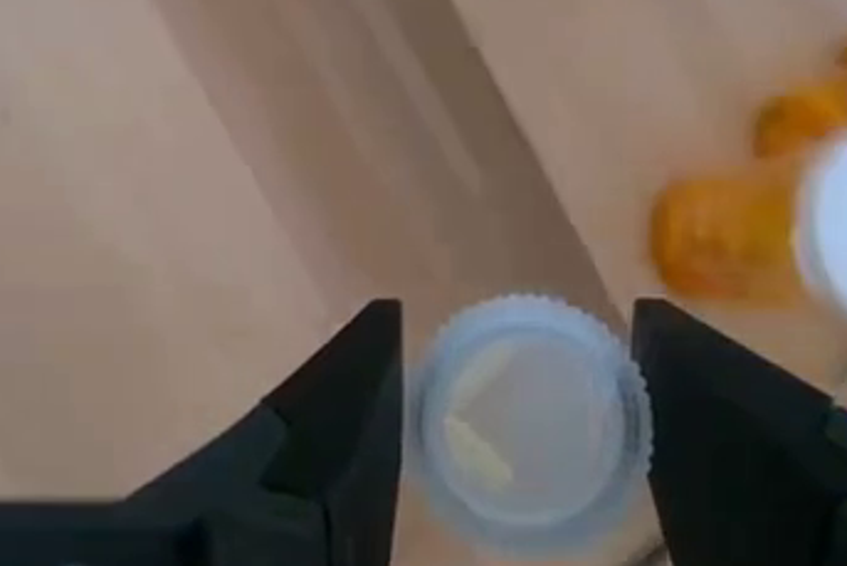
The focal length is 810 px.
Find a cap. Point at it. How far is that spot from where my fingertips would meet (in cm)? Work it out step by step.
Where the fingertips would meet: at (501, 357), depth ≈ 10.9 cm
Cap: at (524, 441), depth ≈ 9.9 cm
Ahead = object depth - fingertip depth = 9.9 - 10.9 = -1.0 cm
Right of the fingertips ≈ 0.2 cm
Down from the fingertips ≈ 0.9 cm
Total distance = √(ahead² + right² + down²) = √((-1.0)² + 0.2² + 0.9²) = 1.4 cm
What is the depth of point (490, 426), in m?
0.100
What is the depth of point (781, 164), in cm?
20.4
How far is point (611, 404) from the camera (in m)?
0.098
